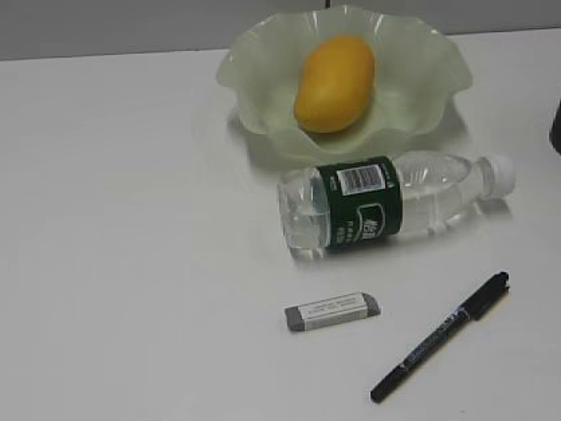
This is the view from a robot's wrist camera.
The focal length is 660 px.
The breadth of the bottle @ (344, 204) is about 5.2 cm.
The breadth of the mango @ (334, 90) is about 6.3 cm.
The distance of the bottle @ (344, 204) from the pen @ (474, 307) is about 11.2 cm.
